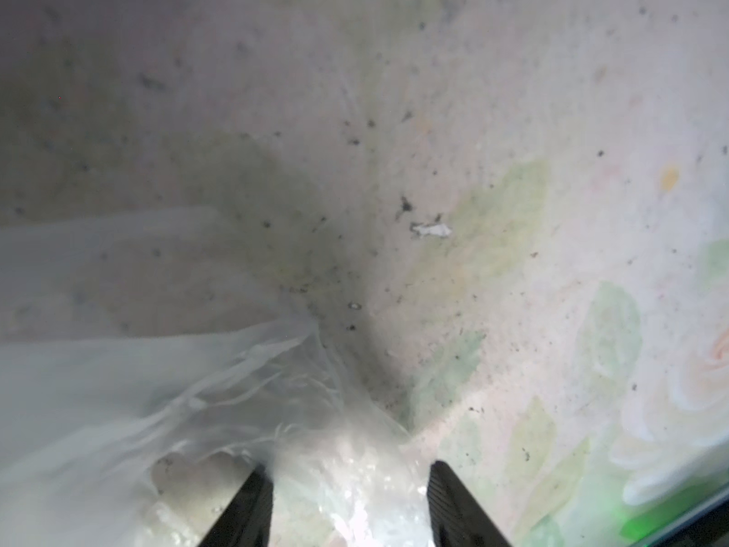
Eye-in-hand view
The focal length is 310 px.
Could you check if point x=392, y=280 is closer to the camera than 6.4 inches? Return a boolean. True
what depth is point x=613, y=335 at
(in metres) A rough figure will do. 0.12 metres, roughly.
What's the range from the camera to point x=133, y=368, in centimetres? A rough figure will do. Estimated at 7 centimetres.
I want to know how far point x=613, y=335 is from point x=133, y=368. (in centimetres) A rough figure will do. Close to 16 centimetres.
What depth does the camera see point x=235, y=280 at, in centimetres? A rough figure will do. Roughly 7 centimetres from the viewpoint.
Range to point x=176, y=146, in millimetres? 63 millimetres, roughly.
